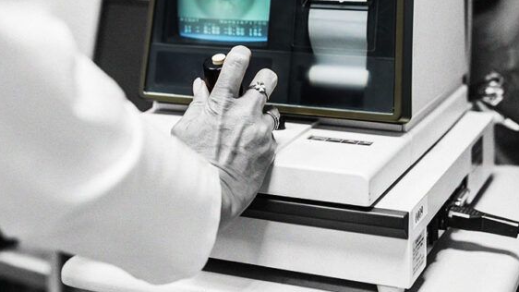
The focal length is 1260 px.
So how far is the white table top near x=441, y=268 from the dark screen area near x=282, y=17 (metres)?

Roughly 0.275 metres

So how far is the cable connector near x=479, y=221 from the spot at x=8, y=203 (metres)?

Roughly 0.469 metres

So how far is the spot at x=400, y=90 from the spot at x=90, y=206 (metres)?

Roughly 0.366 metres

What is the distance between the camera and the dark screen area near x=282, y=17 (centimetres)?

Roughly 119.1 centimetres

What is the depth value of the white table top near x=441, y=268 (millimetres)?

Roughly 1102 millimetres

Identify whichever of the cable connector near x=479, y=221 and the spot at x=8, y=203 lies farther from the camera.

The cable connector near x=479, y=221

